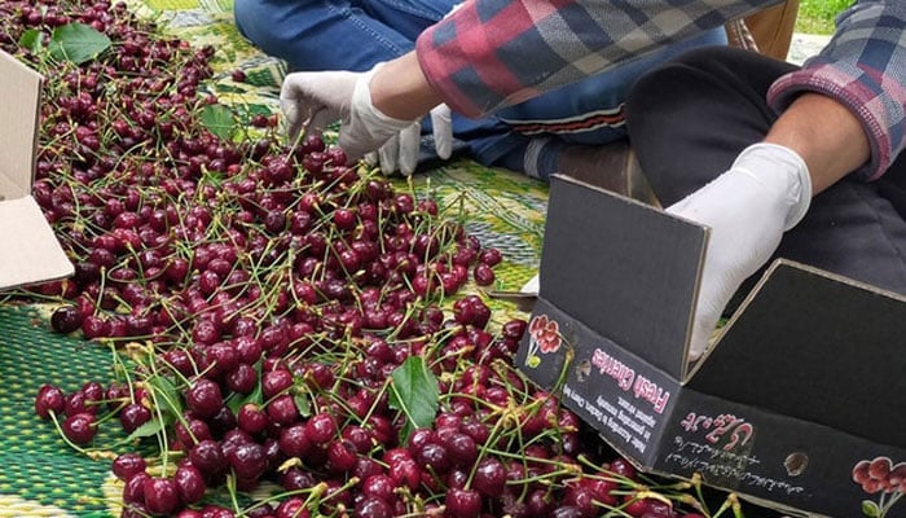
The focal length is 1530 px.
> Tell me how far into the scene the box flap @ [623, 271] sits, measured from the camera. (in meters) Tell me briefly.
The depth of the box flap @ [623, 271] is 1.056 m.
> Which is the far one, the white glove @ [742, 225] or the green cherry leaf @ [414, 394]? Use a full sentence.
In terms of distance to the camera, between the white glove @ [742, 225] and the green cherry leaf @ [414, 394] the larger belongs to the white glove.
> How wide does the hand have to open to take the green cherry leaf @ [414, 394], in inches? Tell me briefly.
Edge to edge, the green cherry leaf @ [414, 394] spans 1.4 in.
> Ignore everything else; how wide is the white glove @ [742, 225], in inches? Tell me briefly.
The estimated width of the white glove @ [742, 225] is 3.4 in.
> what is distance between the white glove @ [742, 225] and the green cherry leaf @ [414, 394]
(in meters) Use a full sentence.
The segment joining the white glove @ [742, 225] and the green cherry leaf @ [414, 394] has a length of 0.341 m.
